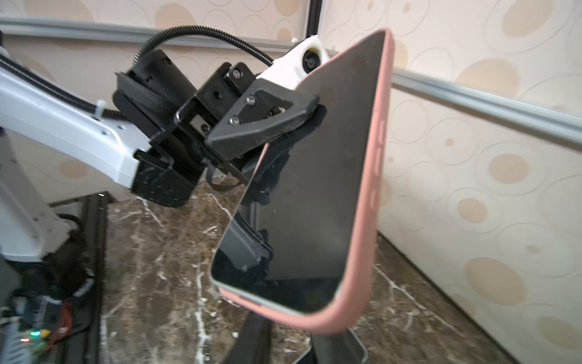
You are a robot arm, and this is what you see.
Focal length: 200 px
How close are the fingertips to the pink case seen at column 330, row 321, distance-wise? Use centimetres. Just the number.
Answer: 5.3
